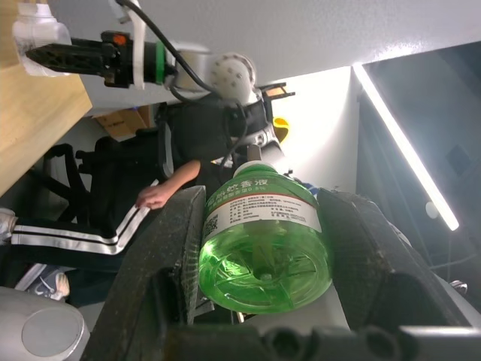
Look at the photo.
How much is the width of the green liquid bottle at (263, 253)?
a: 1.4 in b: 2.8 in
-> a: 1.4 in
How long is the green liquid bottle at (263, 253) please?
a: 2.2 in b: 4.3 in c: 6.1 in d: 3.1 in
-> a: 2.2 in
